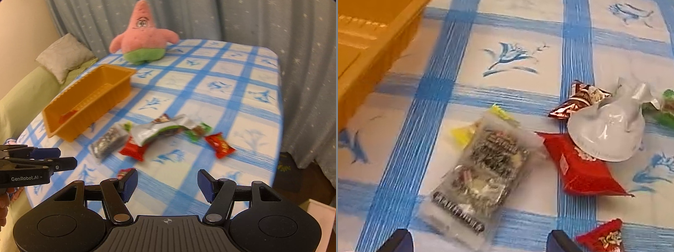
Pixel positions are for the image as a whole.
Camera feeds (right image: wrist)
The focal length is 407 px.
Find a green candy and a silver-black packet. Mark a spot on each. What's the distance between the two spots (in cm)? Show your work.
Green candy: pixel (673, 109), depth ≈ 30.1 cm
Silver-black packet: pixel (477, 175), depth ≈ 24.0 cm
Gap across the image ≈ 16.4 cm
Depth gap = 30.1 - 24.0 = 6.1 cm
Distance = sqrt(gap across the image^2 + depth gap^2) = sqrt(16.4^2 + 6.1^2) = 17.5 cm
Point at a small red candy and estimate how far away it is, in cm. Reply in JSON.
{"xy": [602, 236], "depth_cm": 22.6}
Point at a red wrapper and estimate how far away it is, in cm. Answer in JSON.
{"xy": [580, 165], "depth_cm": 24.4}
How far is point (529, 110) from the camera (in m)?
0.311
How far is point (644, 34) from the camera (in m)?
0.390
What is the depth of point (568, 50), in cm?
36.5
